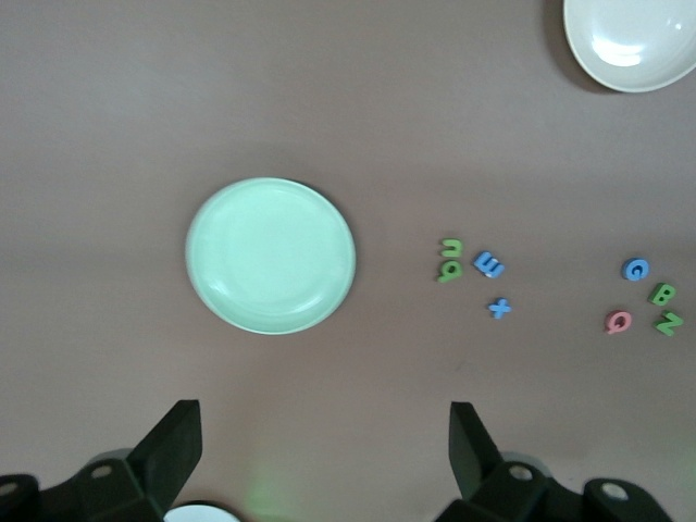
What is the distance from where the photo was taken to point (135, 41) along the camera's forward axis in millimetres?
455

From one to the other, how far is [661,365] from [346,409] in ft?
1.605

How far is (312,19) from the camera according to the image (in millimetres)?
462

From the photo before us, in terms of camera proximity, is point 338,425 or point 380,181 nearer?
point 380,181

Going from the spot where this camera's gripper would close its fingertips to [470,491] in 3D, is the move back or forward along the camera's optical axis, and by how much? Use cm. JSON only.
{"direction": "back", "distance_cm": 4.3}

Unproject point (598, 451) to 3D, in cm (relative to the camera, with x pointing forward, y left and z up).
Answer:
(68.5, -40.5, -30.6)

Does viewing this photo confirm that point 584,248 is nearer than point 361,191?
No

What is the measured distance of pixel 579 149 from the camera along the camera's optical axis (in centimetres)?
53.0

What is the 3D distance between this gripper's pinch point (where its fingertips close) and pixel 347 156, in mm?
397

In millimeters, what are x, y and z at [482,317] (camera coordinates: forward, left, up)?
(592, -184, -72)

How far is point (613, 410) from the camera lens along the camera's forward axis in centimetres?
66.1

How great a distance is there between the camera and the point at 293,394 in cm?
60.7

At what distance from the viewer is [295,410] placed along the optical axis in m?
0.615

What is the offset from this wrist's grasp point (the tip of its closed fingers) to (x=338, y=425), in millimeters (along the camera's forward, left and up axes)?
(465, 9, -177)

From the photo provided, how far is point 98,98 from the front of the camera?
469 mm

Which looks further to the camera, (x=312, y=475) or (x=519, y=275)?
(x=312, y=475)

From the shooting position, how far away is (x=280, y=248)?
1.752ft

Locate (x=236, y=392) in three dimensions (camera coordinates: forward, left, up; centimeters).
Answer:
(59.9, 16.4, -18.0)

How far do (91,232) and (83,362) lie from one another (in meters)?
0.186

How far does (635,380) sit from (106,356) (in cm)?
77.9

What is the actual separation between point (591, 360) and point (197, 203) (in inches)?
23.67

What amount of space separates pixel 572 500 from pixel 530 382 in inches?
23.05

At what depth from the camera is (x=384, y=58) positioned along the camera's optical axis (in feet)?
1.574

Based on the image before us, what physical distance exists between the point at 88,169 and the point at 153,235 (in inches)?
4.07

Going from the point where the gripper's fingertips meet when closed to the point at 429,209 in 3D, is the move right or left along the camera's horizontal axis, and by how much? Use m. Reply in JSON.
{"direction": "right", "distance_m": 0.109}
